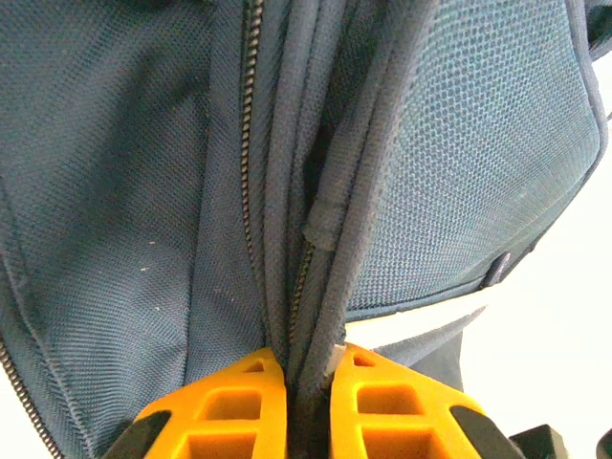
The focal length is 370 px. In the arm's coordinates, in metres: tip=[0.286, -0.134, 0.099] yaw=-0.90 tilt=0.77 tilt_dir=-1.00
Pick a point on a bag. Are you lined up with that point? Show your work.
Bag: at (151, 265)
Spot straight below the gripper: (188, 262)
Error right in the picture ≈ -0.011 m
Error up in the picture ≈ 0.000 m
Picture right, in the arm's axes = (cos(yaw), sin(yaw)) = (cos(-0.90), sin(-0.90)) = (0.622, -0.783)
Picture up, in the arm's axes = (-sin(yaw), cos(yaw)) = (0.783, 0.622)
Move = error right · picture right + error up · picture up = -0.011 · (0.622, -0.783) + 0.000 · (0.783, 0.622) = (-0.007, 0.009) m
Goal = tip + move = (0.286, -0.134) + (-0.007, 0.009) = (0.279, -0.125) m
Length of the move = √((-0.007)² + 0.009²) = 0.011 m
Lined up (within 0.02 m)? 0.011 < 0.02, so yes
